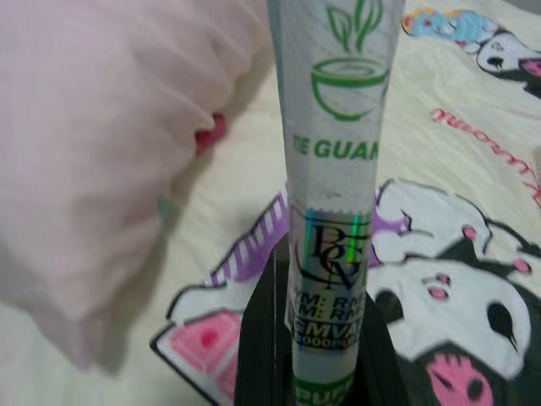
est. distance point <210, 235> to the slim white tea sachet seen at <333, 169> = 166mm
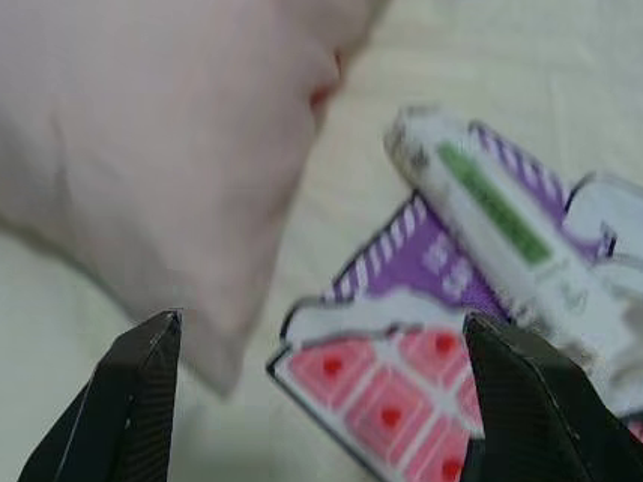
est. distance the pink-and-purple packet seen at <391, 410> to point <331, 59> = 147mm
